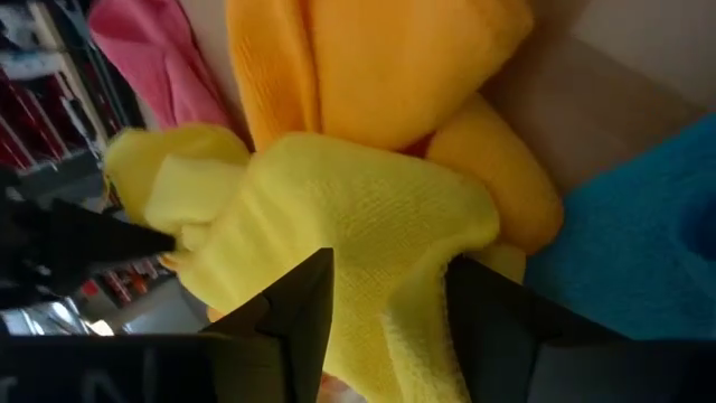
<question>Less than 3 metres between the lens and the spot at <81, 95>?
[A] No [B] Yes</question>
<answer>B</answer>
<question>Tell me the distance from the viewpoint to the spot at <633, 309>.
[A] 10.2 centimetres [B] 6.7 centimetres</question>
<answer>A</answer>
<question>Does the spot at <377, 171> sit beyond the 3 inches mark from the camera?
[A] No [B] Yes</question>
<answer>B</answer>
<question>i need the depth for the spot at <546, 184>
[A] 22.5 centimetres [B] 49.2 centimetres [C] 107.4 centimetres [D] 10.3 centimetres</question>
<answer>D</answer>
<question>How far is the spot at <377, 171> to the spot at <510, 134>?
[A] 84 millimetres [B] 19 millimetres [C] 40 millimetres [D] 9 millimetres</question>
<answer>C</answer>
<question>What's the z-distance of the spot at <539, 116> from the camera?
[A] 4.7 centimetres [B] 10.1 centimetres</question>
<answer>B</answer>
